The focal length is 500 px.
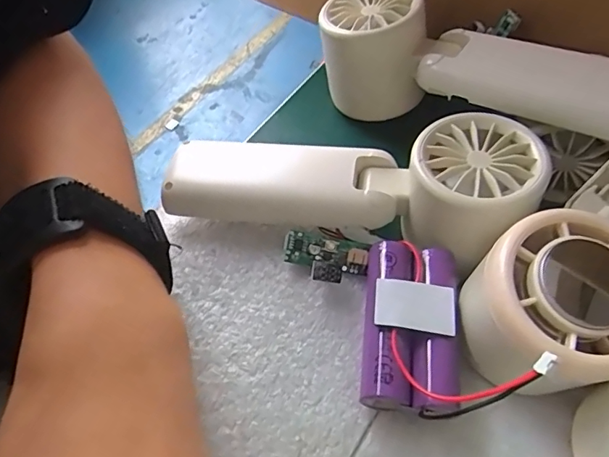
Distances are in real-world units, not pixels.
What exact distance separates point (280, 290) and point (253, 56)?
1.369 m

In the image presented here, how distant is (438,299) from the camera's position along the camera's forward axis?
0.193 meters

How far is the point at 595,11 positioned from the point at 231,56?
1284 mm

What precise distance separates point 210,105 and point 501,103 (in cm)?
119.4

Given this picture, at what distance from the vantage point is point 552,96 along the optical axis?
22.2cm

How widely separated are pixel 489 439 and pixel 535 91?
150 millimetres

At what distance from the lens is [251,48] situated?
4.896ft

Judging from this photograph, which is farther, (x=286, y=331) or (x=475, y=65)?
(x=475, y=65)

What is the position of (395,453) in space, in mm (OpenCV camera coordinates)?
(33, 80, 180)

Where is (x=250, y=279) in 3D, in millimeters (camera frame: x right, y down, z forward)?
(-24, 22, 221)

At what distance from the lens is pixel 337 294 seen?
21.6cm

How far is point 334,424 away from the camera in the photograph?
7.26 inches

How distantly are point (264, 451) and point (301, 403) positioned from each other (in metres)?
0.021

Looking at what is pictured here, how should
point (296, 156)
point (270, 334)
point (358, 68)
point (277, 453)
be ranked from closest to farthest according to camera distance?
point (277, 453), point (270, 334), point (296, 156), point (358, 68)

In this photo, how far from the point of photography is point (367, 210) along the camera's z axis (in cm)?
21.4

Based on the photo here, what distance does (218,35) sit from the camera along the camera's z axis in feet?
5.075

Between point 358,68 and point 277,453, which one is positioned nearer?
point 277,453

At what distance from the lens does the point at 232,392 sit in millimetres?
192

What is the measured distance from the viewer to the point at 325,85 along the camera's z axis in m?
0.294

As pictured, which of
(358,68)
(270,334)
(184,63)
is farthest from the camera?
(184,63)

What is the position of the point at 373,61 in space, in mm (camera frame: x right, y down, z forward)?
(35, -86, 257)

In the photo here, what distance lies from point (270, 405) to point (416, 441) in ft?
0.181

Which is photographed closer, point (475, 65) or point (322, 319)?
point (322, 319)
